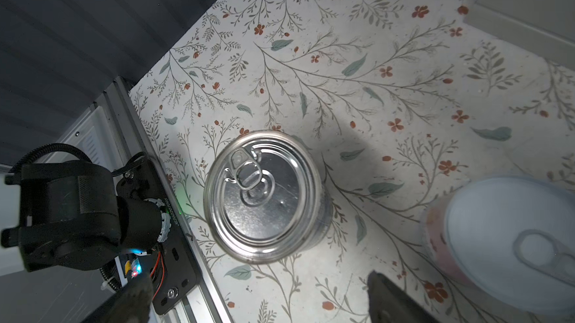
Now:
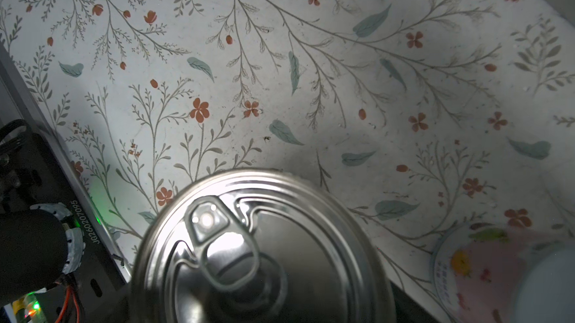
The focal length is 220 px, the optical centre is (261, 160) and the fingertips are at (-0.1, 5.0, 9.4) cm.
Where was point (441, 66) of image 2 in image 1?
[408, 85]
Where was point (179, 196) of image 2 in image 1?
[225, 150]
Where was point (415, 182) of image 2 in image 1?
[398, 167]
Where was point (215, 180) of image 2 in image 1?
[243, 139]
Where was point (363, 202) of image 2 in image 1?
[359, 185]
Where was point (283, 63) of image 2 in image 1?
[296, 99]
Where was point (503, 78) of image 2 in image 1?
[459, 86]
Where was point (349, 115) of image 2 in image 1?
[343, 126]
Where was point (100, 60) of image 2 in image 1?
[186, 113]
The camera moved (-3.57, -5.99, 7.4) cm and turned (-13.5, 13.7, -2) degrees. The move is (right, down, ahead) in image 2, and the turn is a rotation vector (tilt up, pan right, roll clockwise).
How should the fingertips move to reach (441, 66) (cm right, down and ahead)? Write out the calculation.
Same point in image 1: (408, 85)
Lens distortion: small
Without the rotation = (408, 85) rotated by (13.5, -13.7, 2) degrees = (355, 39)
Disparity in x = 355 - 441 = -86 px
Pixels from centre = 355 - 261 = 94 px
Depth = (focal length * move right - pixels from centre * move ahead) / disparity = (220 * (-3.57) - 94 * 7.4) / (-86) = (-785.4 - 695.6) / (-86) = -1481 / (-86) = 17.2 cm
Right of the camera ~ 14.1 cm
Down from the camera ~ -6.9 cm
Offset = (right, down, depth) - fingertips = (14.1, -6.9, 17.2) - (-0.1, 5.0, 9.4) = (14.2, -11.9, 7.8) cm
If I closed now, would that point be between the fingertips? no
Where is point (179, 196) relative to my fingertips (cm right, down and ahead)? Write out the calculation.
Same point in image 1: (225, 150)
Lens distortion: small
Without the rotation = (225, 150) rotated by (13.5, -13.7, 2) degrees = (166, 91)
Disparity in y = 91 - 196 = -105 px
Pixels from centre = 91 - 160 = -69 px
Depth = (focal length * move down - pixels from centre * move ahead) / disparity = (220 * (-5.99) - (-69) * 7.4) / (-105) = (-1317.8 - (-510.6)) / (-105) = -807.2 / (-105) = 7.7 cm
Right of the camera = (x - centre x) * depth / focal length = (179 - 261) * 7.7 / 220 = -2.9 cm
Down from the camera = (y - centre y) * depth / focal length = (196 - 160) * 7.7 / 220 = 1.3 cm
Offset = (right, down, depth) - fingertips = (-2.9, 1.3, 7.7) - (-0.1, 5.0, 9.4) = (-2.8, -3.7, -1.7) cm
If I closed now, would that point be between the fingertips? no
